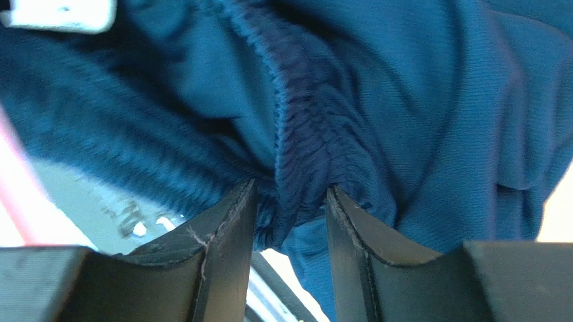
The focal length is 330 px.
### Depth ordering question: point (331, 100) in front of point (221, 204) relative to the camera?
nope

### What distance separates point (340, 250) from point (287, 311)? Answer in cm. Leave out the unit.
21.3

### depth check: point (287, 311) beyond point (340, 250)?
yep

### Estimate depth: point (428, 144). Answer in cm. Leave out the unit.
13.8

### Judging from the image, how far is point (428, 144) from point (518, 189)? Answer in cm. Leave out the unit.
4.3

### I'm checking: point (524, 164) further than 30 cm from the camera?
nope

